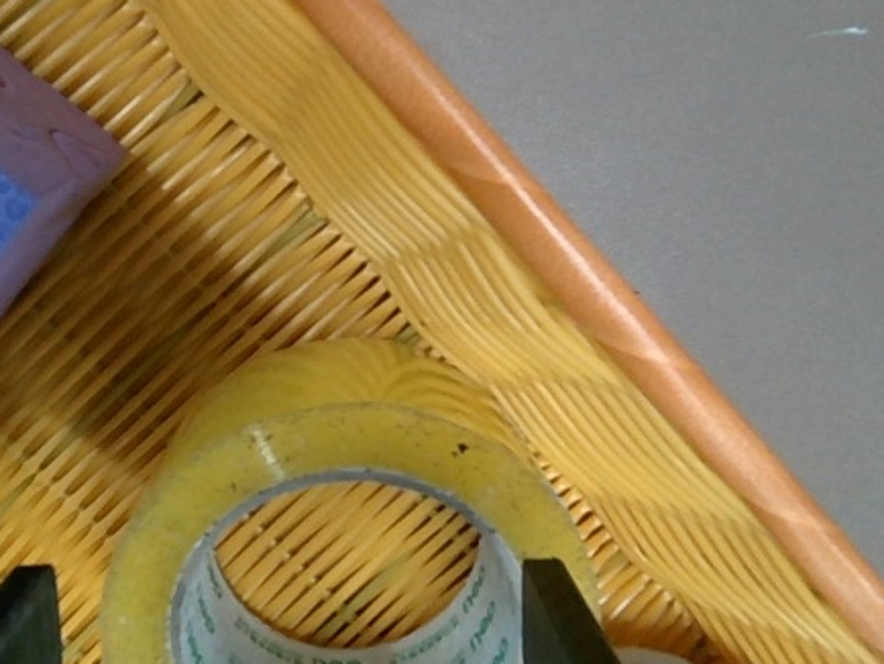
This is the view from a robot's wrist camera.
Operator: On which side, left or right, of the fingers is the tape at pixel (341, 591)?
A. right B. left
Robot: A
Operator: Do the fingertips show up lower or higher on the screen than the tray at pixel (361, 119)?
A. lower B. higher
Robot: A
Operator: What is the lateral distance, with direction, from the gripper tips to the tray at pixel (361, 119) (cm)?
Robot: Right by 1.4 cm.
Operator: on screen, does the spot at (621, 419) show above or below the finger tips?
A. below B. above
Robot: B
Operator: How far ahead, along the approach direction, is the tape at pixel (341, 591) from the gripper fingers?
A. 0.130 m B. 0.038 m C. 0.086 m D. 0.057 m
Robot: D
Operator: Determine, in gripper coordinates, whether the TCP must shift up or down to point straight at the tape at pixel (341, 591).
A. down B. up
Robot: A
